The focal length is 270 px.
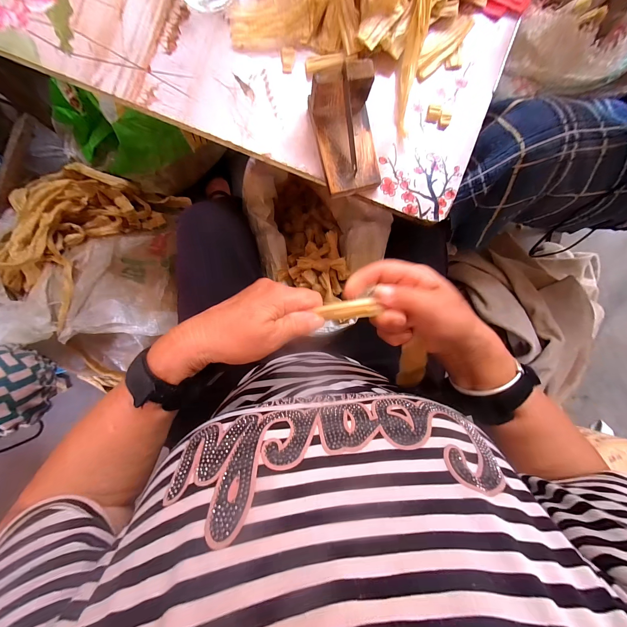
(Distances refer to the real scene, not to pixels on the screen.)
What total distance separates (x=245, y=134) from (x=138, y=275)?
1.309ft

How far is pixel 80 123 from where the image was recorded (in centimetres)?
58.2

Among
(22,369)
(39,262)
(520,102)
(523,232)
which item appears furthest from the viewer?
(523,232)

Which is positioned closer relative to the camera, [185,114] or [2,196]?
[185,114]

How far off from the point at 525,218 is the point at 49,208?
0.948 metres

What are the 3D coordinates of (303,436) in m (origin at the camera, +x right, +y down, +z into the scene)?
(-0.007, 0.086, 0.189)

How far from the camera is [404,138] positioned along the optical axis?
325 millimetres

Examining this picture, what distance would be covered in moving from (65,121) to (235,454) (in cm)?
81.1

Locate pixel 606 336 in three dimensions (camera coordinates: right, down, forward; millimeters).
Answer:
(917, 72, 850)

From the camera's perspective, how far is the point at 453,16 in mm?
316

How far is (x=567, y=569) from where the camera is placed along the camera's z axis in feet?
0.441

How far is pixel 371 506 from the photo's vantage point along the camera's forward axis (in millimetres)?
152

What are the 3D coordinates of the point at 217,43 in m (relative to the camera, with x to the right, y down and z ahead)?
(-0.108, -0.304, 0.306)

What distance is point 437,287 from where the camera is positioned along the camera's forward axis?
0.240 metres

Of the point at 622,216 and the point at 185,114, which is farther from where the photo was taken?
the point at 622,216

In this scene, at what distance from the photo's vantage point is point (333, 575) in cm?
12.5

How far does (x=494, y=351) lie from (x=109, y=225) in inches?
30.84

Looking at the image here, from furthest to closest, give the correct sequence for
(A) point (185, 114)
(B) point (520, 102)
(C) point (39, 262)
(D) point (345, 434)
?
1. (C) point (39, 262)
2. (B) point (520, 102)
3. (A) point (185, 114)
4. (D) point (345, 434)

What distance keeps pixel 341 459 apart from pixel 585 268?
0.936 metres

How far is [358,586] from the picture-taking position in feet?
0.401

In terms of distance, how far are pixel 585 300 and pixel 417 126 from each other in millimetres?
549

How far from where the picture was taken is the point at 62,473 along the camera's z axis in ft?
0.721

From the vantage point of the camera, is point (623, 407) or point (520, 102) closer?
point (520, 102)
